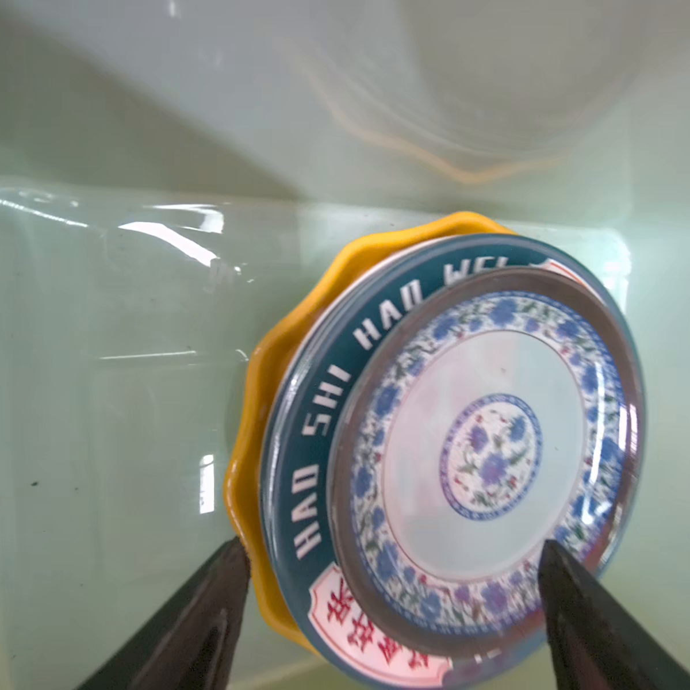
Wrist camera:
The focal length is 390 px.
distance left right from fingers to the blue-patterned plate at [487, 449] in mm?
43 mm to the right

How far off is the yellow scalloped plate at [372, 248] from the fingertips in each gripper direction in mm?
6 mm to the left, then 50 mm up, then 86 mm forward

How far in front of the tool tip does the blue-patterned plate at [487, 449] sit along the gripper's axis, ignoring sideways offset in mm?
69 mm

